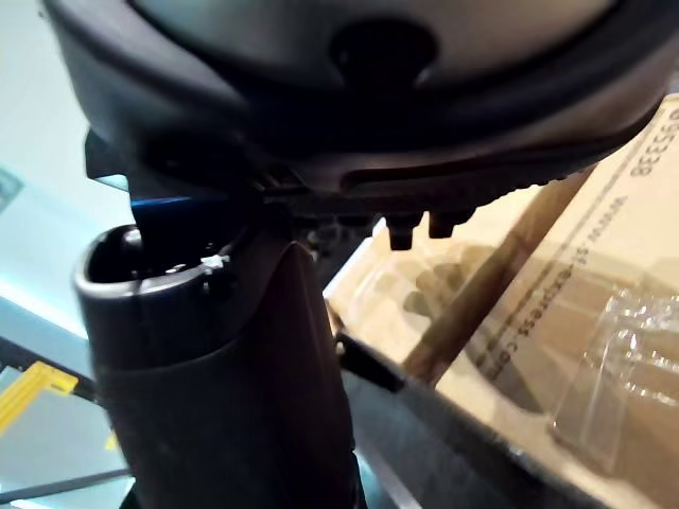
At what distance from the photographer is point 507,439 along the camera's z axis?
0.345 ft

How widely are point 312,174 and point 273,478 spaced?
0.185 ft

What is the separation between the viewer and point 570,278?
138mm

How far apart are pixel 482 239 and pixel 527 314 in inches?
2.07

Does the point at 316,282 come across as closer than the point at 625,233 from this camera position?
Yes

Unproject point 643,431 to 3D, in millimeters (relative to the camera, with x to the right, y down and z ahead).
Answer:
(85, 49, 89)

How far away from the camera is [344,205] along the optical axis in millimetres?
67

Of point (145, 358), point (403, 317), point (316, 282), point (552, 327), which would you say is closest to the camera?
point (145, 358)

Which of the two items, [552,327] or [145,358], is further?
[552,327]

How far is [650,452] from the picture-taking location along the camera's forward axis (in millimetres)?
85

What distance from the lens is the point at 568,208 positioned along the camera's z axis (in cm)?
15.9

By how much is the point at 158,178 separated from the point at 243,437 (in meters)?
0.05

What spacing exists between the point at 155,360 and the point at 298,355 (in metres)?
0.03

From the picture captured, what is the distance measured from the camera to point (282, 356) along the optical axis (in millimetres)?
59

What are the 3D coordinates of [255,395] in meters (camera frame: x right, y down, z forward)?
(-0.015, 0.023, 0.053)

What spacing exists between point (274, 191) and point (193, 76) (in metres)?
0.02

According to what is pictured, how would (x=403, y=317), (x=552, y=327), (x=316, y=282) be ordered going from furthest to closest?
(x=403, y=317) → (x=552, y=327) → (x=316, y=282)

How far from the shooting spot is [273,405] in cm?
5.7

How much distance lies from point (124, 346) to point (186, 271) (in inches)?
0.53

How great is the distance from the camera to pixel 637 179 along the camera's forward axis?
5.56 inches

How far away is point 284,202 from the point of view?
0.06m

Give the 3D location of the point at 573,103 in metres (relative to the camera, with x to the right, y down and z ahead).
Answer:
(0.034, -0.024, 0.048)

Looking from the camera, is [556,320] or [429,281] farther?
[429,281]
